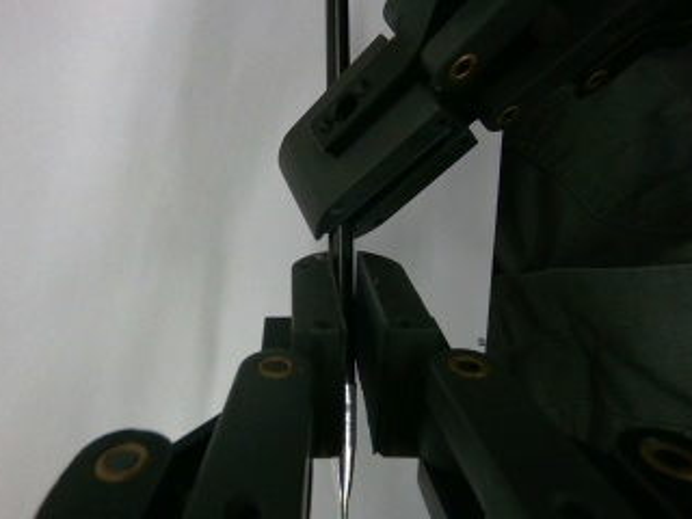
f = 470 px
Measured from the camera, pixel (171, 381) is 16cm away.
The thin dark rod at (338, 44) and pixel (608, 61) are 6cm apart.
The distance from the camera to the thin dark rod at (338, 44) is 9cm.
The nearer to the camera, of pixel (520, 228) and pixel (305, 336), is pixel (305, 336).
The camera depth at pixel (489, 219) is 19cm.
The distance from the camera to pixel (280, 94) comes out to 18cm.
The estimated depth of pixel (608, 61) from the camera is 11cm.
